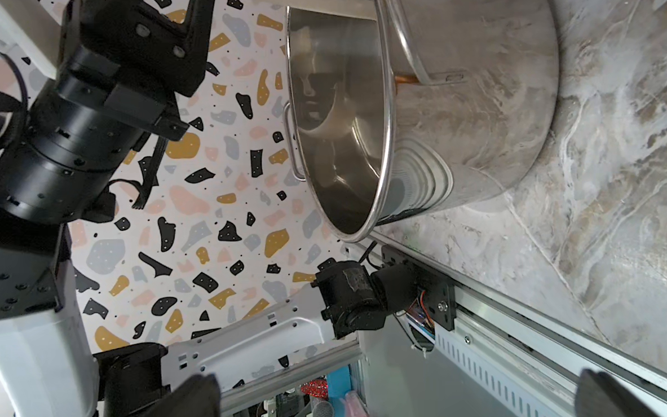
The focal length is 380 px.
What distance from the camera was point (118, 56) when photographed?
0.738 ft

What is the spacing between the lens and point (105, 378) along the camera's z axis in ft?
1.569

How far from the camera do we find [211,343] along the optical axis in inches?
19.81

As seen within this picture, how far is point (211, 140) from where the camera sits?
30.51 inches

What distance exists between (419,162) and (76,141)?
21.4 centimetres

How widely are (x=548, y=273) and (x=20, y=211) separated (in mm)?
406

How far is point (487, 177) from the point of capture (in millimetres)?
297

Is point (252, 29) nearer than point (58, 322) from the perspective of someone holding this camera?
No

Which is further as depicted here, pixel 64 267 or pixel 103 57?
pixel 64 267

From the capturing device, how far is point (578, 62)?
262 mm

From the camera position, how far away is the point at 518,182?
0.341 metres

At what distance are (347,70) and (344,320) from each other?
297mm

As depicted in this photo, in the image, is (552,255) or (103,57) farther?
(552,255)

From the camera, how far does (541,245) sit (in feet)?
1.100

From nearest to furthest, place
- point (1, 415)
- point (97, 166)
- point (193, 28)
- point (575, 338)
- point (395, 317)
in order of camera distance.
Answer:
1. point (193, 28)
2. point (97, 166)
3. point (575, 338)
4. point (395, 317)
5. point (1, 415)

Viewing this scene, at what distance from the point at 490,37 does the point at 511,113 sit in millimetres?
56

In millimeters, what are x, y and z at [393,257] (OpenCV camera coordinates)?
(105, 76, 643)

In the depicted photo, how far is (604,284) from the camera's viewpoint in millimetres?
278

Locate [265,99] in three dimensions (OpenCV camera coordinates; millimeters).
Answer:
(-129, -208, 787)

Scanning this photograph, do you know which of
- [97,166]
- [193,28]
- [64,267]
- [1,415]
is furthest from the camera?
[1,415]

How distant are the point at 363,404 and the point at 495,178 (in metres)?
0.795

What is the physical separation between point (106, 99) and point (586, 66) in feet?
1.051

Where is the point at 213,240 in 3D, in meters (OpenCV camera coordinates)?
(-0.224, 0.053, 0.807)
